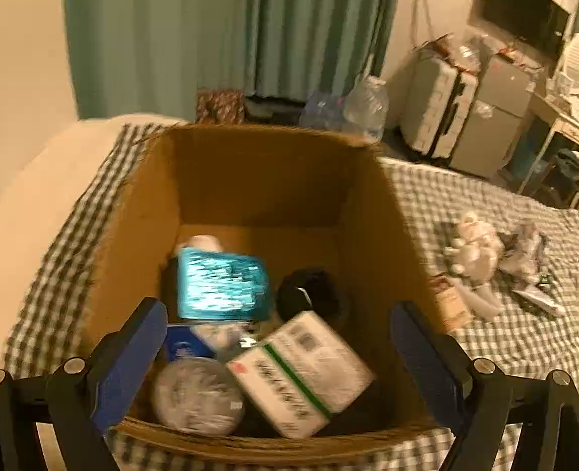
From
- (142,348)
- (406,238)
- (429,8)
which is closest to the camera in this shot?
(142,348)

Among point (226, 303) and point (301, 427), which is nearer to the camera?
point (301, 427)

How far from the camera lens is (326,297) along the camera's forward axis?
0.967ft

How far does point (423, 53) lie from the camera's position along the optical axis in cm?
151.7

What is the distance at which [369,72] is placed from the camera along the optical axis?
1.768 m

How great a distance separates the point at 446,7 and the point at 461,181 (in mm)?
1647

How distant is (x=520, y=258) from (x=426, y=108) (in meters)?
1.425

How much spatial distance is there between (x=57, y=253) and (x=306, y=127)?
144.6 cm

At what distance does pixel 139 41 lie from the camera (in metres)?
0.655

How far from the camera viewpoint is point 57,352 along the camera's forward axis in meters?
0.245

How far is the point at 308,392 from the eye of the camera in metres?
0.193

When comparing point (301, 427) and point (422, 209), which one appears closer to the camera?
point (301, 427)

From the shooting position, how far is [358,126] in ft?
4.938

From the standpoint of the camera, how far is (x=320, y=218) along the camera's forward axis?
0.377 metres

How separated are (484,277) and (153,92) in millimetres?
964

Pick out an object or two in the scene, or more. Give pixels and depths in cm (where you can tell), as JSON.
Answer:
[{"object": "open cardboard box", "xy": [260, 175], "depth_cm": 32.1}, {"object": "white medicine box", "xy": [306, 371], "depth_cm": 20.1}, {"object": "black cup", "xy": [311, 296], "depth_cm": 29.1}, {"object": "desk", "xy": [578, 144]}, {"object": "shiny blister pack", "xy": [220, 283], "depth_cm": 27.6}, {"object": "round silver lid", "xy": [197, 397], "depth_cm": 20.0}]

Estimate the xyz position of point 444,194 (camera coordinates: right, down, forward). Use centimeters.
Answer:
(27.1, -6.7, 49.1)

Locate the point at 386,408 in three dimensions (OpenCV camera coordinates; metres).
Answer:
(0.085, 0.153, 0.232)
